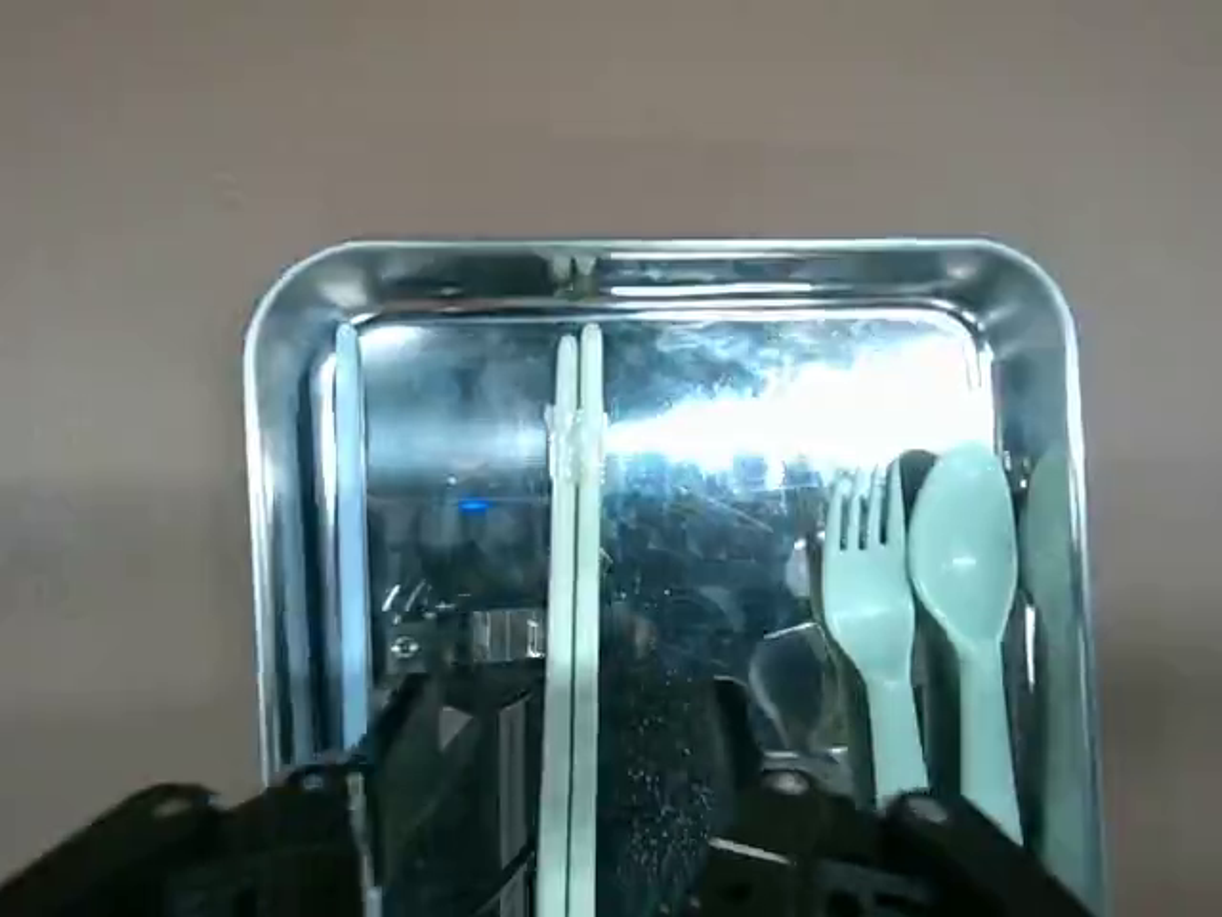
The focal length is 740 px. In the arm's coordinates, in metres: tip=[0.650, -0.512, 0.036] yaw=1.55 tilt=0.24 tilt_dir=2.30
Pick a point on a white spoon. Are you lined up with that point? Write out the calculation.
White spoon: pixel (961, 533)
Spot straight below the gripper: (561, 674)
Offset right in the image ≈ 0.108 m
Offset up in the image ≈ 0.034 m
Image right, in the arm's axes = (cos(yaw), sin(yaw)) = (cos(1.55), sin(1.55)) = (0.021, 1.000)
Image up, in the arm's axes = (-sin(yaw), cos(yaw)) = (-1.000, 0.021)
Move = offset right × image right + offset up × image up = 0.108 × (0.021, 1.000) + 0.034 × (-1.000, 0.021) = (-0.032, 0.109) m
Target = tip + move = (0.650, -0.512) + (-0.032, 0.109) = (0.618, -0.403) m
Length of the move = √((-0.032)² + 0.109²) = 0.114 m
Lined up (within 0.02 m)? 0.114 ≥ 0.02, so no
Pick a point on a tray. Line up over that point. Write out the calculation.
Tray: pixel (774, 367)
Spot straight below the gripper: (561, 674)
Offset right in the image ≈ 0.056 m
Offset up in the image ≈ 0.079 m
Image right, in the arm's axes = (cos(yaw), sin(yaw)) = (cos(1.55), sin(1.55)) = (0.021, 1.000)
Image up, in the arm's axes = (-sin(yaw), cos(yaw)) = (-1.000, 0.021)
Move = offset right × image right + offset up × image up = 0.056 × (0.021, 1.000) + 0.079 × (-1.000, 0.021) = (-0.078, 0.058) m
Target = tip + move = (0.650, -0.512) + (-0.078, 0.058) = (0.572, -0.454) m
Length of the move = √((-0.078)² + 0.058²) = 0.097 m
Lined up before the move (within 0.02 m)? 0.097 ≥ 0.02, so no
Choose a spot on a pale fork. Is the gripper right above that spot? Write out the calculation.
Pale fork: pixel (867, 597)
Spot straight below the gripper: (561, 674)
Offset right in the image ≈ 0.083 m
Offset up in the image ≈ 0.018 m
Image right, in the arm's axes = (cos(yaw), sin(yaw)) = (cos(1.55), sin(1.55)) = (0.021, 1.000)
Image up, in the arm's axes = (-sin(yaw), cos(yaw)) = (-1.000, 0.021)
Move = offset right × image right + offset up × image up = 0.083 × (0.021, 1.000) + 0.018 × (-1.000, 0.021) = (-0.016, 0.083) m
Target = tip + move = (0.650, -0.512) + (-0.016, 0.083) = (0.634, -0.429) m
Length of the move = √((-0.016)² + 0.083²) = 0.085 m
Lined up (within 0.02 m)? 0.085 ≥ 0.02, so no
